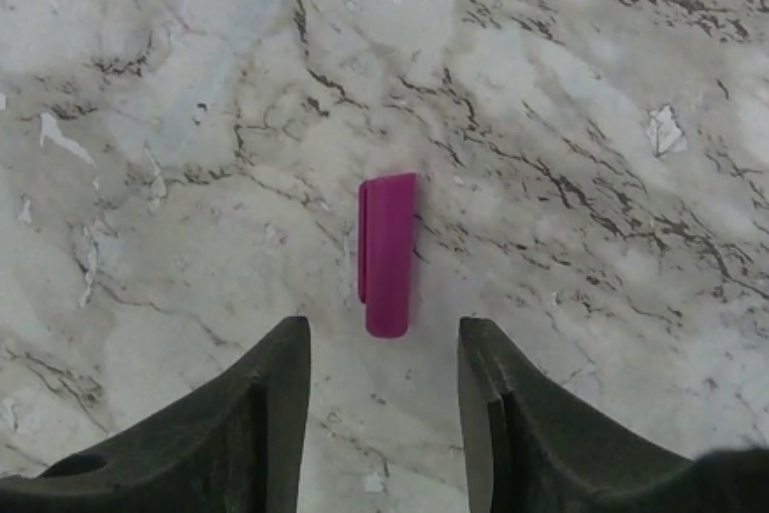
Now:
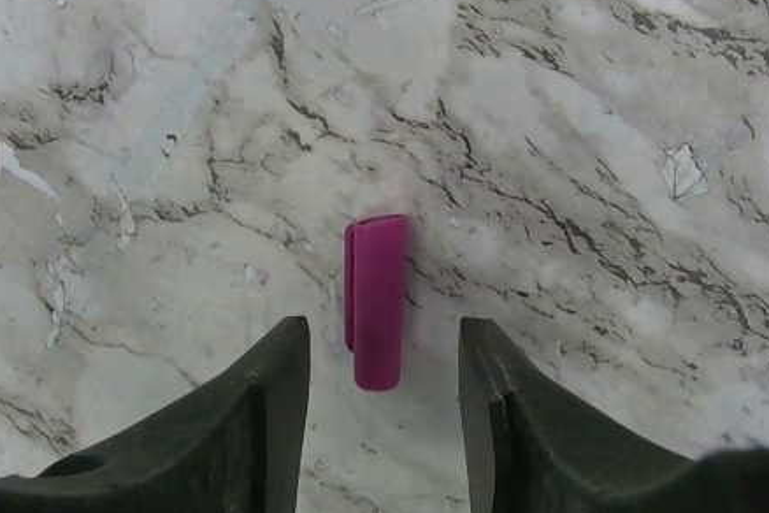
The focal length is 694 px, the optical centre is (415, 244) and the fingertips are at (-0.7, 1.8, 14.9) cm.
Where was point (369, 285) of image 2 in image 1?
[380, 241]
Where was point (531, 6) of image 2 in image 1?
out of view
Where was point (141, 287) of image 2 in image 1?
[169, 247]
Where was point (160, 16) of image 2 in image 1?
out of view
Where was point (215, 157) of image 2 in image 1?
[241, 123]
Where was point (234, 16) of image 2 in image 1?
out of view
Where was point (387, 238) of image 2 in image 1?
[396, 197]
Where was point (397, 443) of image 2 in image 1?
[405, 393]
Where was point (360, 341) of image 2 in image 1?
[372, 293]
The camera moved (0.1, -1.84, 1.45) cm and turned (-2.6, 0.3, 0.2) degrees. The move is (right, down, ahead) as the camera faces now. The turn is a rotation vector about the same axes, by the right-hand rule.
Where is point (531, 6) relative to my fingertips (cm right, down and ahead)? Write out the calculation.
Same point in image 1: out of view, so can't triangulate
Depth ≈ 13.9 cm
Right of the camera = (x − centre x) × depth ÷ focal length = (531 − 415) × 13.9 ÷ 694 = 2.3 cm
Down from the camera = (y − centre y) × depth ÷ focal length = (6 − 244) × 13.9 ÷ 694 = -4.8 cm
From the fingertips = (right, down, depth) − fingertips = (2.3, -4.8, 13.9) − (-0.7, 1.8, 14.9) = (3.0, -6.6, -1.0) cm
Is that point where the fingertips would close? no
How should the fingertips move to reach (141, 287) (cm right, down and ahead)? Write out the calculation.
Same point in image 1: (169, 247)
Lens distortion: small
Corrected for the turn = (169, 247) rotated by (2.6, -0.3, -0.2) degrees = (165, 216)
Parallax in y = 216 − 287 = -71 px
Pixels from centre = 216 − 244 = -28 px
Depth = (focal length × move down − pixels from centre × move ahead) ÷ parallax = (694 × (-1.84) − (-28) × 1.45) ÷ (-71) = (-1276.96 − (-40.6)) ÷ (-71) = -1236.36 ÷ (-71) = 17.4 cm
Right of the camera = (x − centre x) × depth ÷ focal length = (141 − 415) × 17.4 ÷ 694 = -6.9 cm
Down from the camera = (y − centre y) × depth ÷ focal length = (287 − 244) × 17.4 ÷ 694 = 1.1 cm
From the fingertips = (right, down, depth) − fingertips = (-6.9, 1.1, 17.4) − (-0.7, 1.8, 14.9) = (-6.2, -0.7, 2.5) cm
Is that point where the fingertips would close? no
